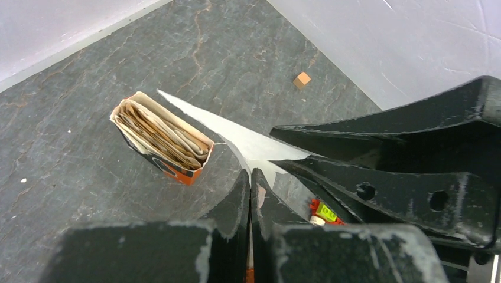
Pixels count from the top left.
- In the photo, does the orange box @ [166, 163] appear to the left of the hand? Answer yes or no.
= Yes.
